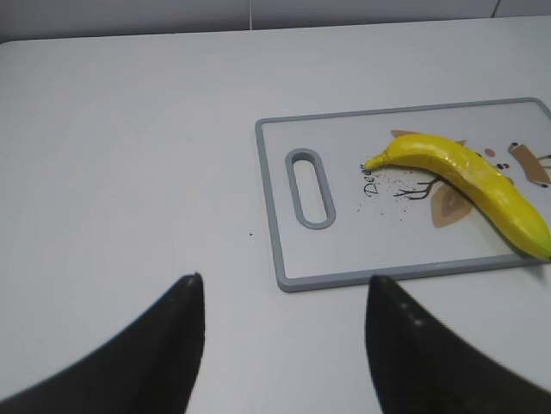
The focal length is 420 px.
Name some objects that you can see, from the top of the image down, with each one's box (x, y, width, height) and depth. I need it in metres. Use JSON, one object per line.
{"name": "white cutting board", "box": [257, 98, 294, 194], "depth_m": 0.404}
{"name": "yellow banana", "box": [365, 134, 186, 126], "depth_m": 0.401}

